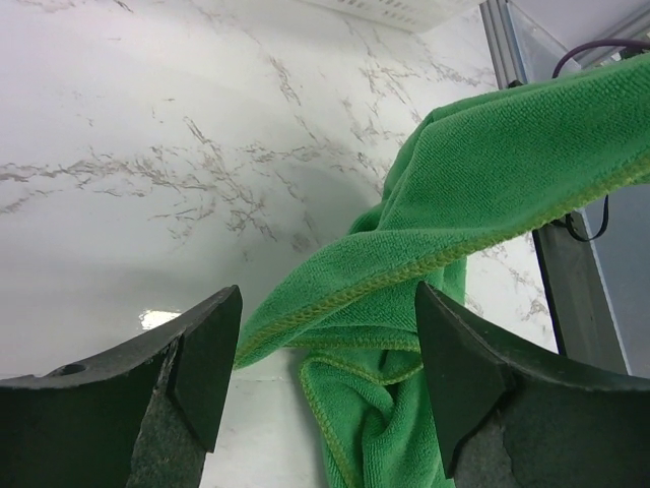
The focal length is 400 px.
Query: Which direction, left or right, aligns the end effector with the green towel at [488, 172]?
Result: right
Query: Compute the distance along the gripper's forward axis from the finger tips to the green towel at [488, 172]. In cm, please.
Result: 3.8 cm
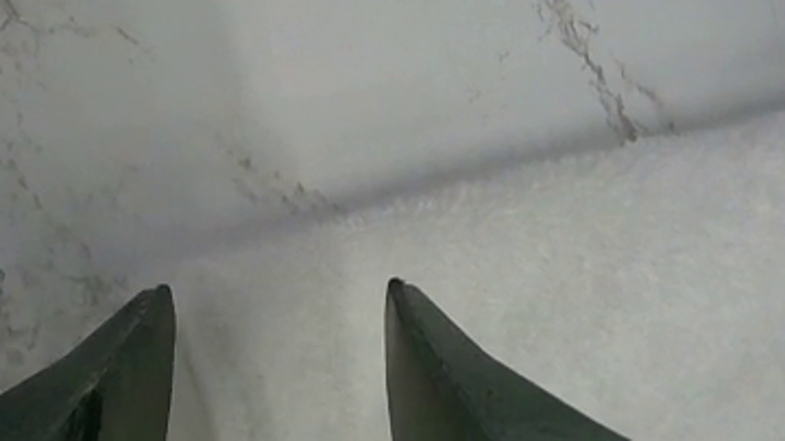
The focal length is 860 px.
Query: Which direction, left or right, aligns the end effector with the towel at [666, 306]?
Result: right
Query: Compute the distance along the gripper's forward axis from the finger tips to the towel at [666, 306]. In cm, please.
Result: 4.0 cm
